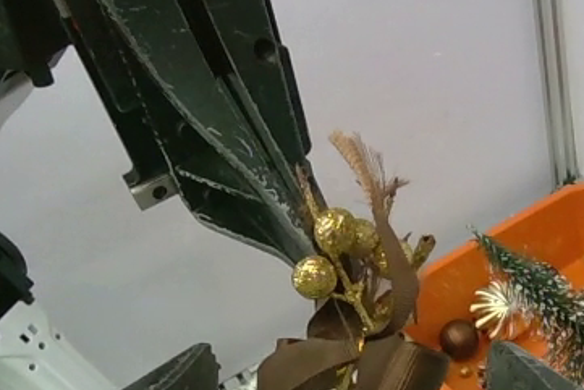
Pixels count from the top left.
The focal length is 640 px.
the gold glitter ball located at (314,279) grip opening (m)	0.014
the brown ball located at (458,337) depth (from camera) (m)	0.756
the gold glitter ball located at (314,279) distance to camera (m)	0.193
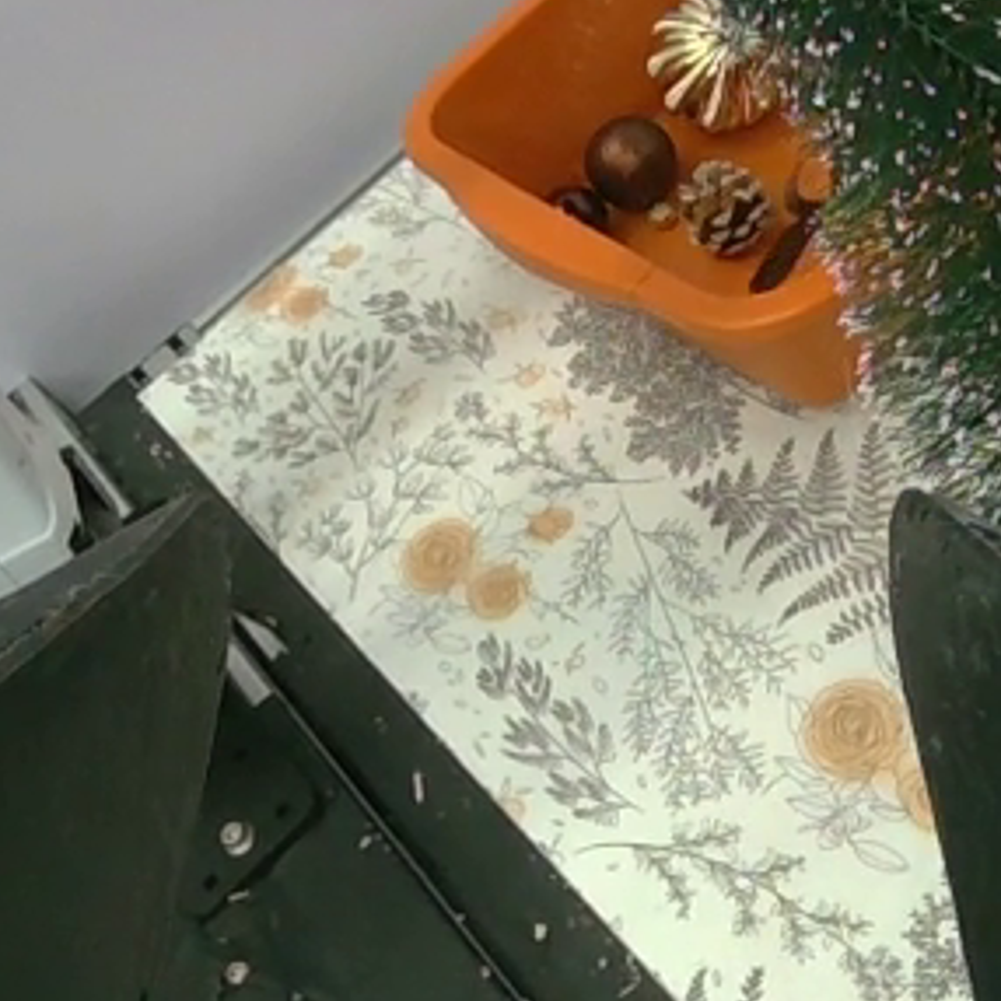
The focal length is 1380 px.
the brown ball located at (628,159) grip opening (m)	0.047
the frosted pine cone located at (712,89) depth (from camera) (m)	0.702
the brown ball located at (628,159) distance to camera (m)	0.699
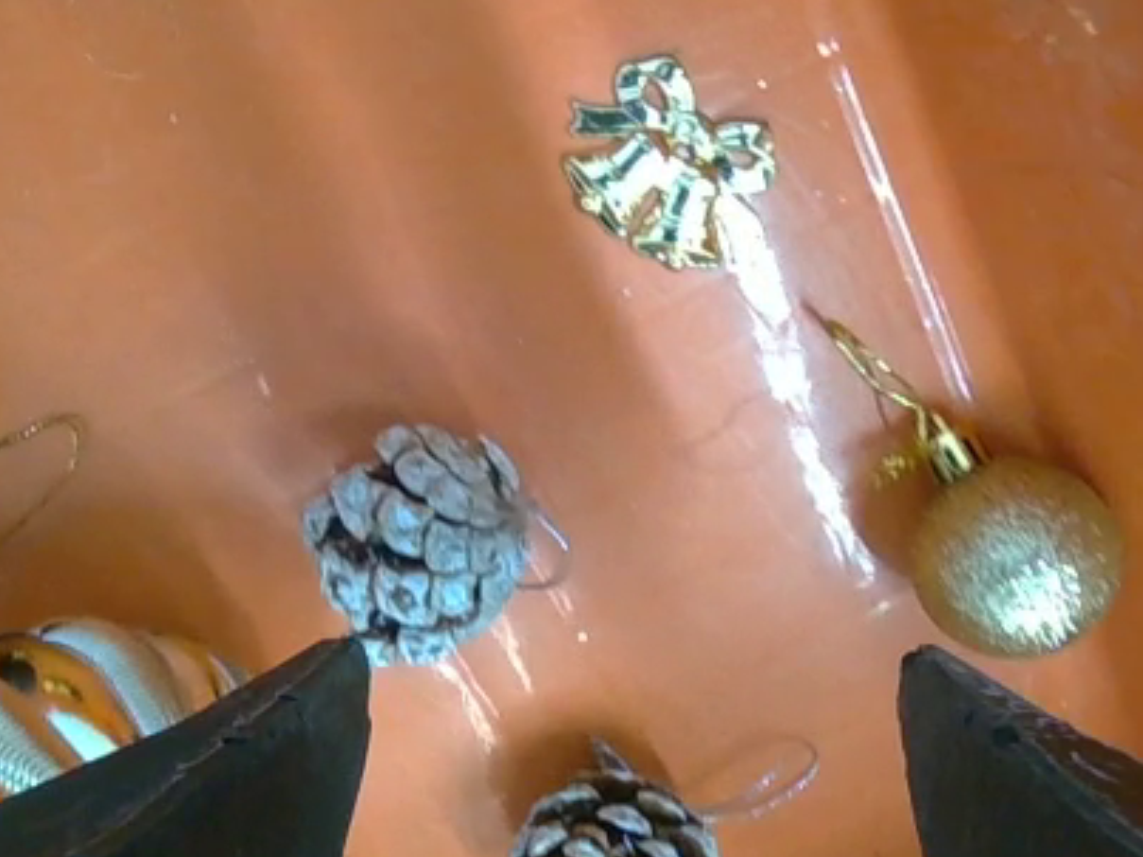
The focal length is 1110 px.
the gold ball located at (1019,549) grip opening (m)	0.036
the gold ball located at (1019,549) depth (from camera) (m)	0.198
